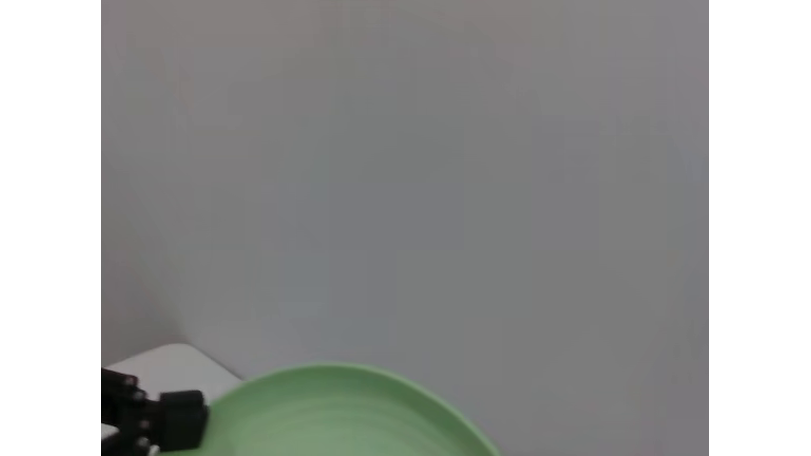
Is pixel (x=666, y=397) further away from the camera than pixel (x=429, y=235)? No
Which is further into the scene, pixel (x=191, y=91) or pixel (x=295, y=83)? pixel (x=191, y=91)
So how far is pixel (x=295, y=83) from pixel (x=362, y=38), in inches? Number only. 3.4
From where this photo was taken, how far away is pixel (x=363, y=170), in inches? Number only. 20.4
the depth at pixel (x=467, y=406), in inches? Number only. 20.2
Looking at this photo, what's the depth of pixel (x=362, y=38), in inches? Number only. 19.0
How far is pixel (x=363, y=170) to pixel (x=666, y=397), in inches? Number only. 10.8
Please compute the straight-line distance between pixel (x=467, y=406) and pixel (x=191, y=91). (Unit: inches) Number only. 15.7
